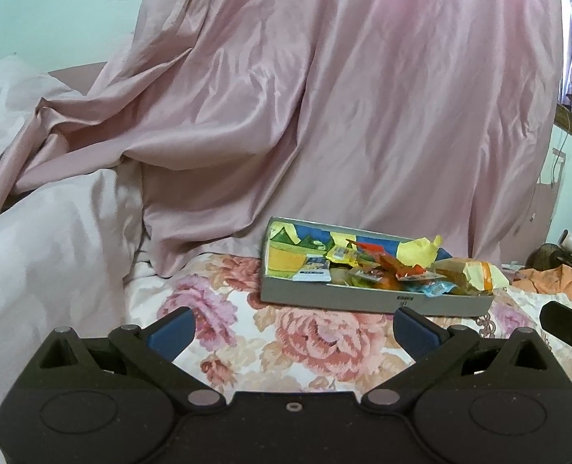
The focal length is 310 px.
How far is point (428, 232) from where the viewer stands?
707 mm

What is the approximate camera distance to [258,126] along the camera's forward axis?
1.457 feet

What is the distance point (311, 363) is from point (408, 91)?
55.7cm

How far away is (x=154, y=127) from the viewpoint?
0.477 m

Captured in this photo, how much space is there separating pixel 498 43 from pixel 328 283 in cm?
81.8

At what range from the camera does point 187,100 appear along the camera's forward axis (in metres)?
0.486

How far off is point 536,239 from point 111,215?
1225mm

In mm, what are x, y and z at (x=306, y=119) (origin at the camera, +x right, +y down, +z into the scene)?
(34, -187, 486)

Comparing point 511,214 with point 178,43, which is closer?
point 178,43

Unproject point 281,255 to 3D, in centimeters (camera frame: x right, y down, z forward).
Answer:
(-0.7, 3.9, 50.7)

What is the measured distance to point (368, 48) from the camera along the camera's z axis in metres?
0.584

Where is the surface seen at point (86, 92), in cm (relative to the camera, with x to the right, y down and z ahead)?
(-50.9, -35.6, 59.8)

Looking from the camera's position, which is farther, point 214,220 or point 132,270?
point 214,220

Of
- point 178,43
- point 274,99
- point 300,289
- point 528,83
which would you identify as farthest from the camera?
point 528,83

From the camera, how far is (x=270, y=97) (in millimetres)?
491

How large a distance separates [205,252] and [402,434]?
445 mm

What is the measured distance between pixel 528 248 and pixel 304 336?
973 millimetres

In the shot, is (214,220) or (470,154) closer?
(214,220)

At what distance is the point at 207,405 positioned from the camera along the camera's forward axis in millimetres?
56

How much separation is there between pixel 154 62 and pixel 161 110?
3.70 inches

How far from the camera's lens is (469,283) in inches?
14.36

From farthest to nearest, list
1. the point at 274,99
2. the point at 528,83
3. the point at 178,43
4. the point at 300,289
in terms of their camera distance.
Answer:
the point at 528,83 > the point at 274,99 > the point at 178,43 > the point at 300,289

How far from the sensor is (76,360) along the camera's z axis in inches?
2.56
